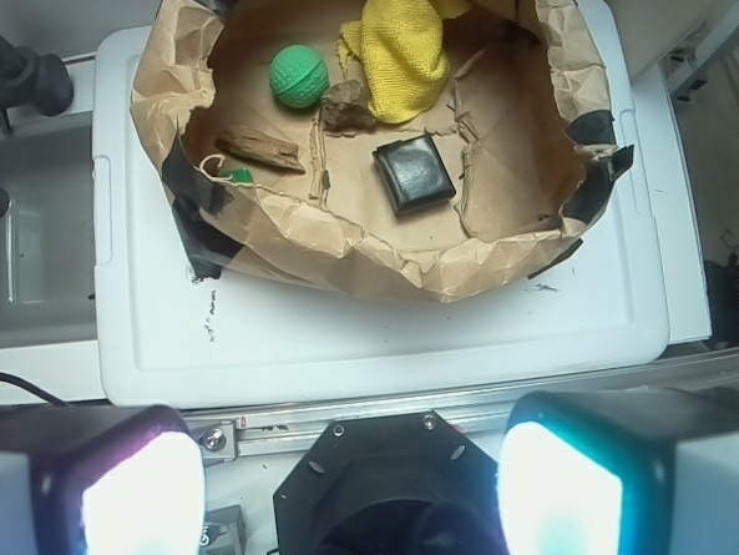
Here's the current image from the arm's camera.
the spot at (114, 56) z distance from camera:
0.289 m.
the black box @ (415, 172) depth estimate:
0.270 m.
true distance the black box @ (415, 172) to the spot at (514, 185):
0.071 m.
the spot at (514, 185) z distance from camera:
0.286 m.
